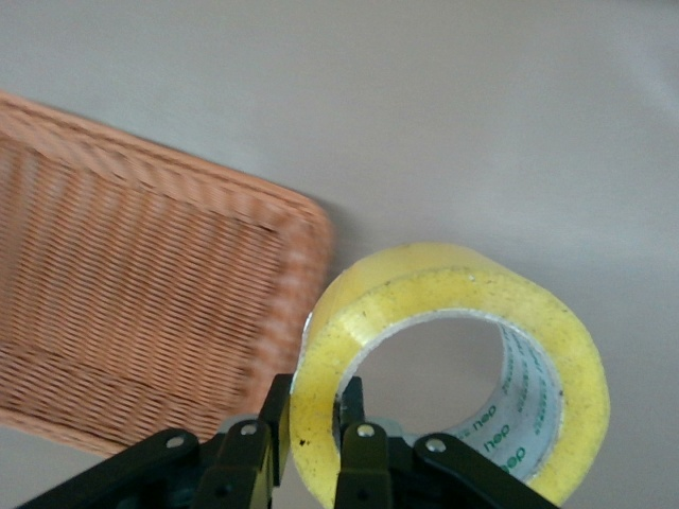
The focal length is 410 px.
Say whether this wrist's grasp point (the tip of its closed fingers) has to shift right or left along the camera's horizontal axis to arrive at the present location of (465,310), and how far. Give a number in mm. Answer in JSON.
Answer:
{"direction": "right", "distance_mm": 48}

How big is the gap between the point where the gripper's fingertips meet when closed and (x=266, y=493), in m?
0.057

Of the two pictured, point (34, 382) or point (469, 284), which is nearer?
point (469, 284)

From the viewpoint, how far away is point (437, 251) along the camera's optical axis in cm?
15.2

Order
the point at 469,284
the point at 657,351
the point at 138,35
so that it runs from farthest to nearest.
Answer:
the point at 657,351 > the point at 138,35 > the point at 469,284

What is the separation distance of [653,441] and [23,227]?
2.010 feet

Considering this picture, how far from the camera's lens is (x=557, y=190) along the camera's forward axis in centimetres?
36.5

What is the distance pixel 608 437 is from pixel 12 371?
54.5cm

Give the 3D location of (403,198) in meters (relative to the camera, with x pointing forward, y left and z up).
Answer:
(0.362, -0.054, 0.053)

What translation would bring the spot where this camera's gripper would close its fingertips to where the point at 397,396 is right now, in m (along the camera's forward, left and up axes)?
(0.220, -0.061, -0.066)

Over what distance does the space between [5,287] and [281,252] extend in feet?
0.810

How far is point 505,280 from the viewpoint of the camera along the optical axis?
124 mm

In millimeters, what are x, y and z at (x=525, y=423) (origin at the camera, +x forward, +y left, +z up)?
(154, -69, -62)

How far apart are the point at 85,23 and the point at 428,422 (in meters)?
0.461

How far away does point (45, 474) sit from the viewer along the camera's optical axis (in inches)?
15.22

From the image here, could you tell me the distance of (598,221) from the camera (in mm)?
369

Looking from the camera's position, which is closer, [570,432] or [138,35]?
[570,432]

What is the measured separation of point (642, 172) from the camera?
365mm

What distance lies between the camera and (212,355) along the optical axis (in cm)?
37.1

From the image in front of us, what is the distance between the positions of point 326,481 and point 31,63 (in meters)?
0.405

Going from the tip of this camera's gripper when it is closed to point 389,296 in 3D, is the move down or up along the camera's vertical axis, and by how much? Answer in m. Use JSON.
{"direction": "up", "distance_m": 0.051}

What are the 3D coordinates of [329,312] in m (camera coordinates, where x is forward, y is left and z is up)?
(0.138, 0.004, -0.018)

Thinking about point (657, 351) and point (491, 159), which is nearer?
point (491, 159)

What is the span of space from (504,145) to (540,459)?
0.940ft

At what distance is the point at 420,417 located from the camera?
387 millimetres

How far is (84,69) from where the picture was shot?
344mm

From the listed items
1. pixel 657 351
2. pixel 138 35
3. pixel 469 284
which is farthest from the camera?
pixel 657 351
